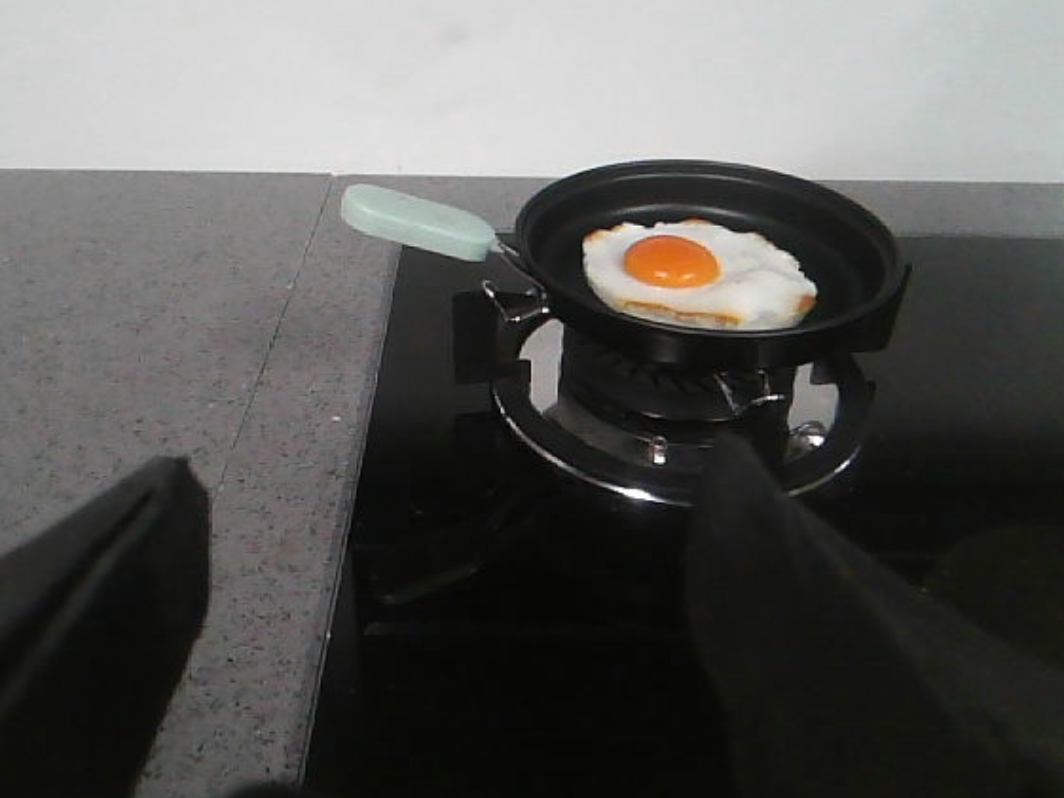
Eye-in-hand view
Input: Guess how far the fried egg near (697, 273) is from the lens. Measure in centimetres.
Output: 41.1 cm
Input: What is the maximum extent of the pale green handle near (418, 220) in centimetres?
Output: 6.7 cm
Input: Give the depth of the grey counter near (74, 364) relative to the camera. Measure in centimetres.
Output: 48.9 cm
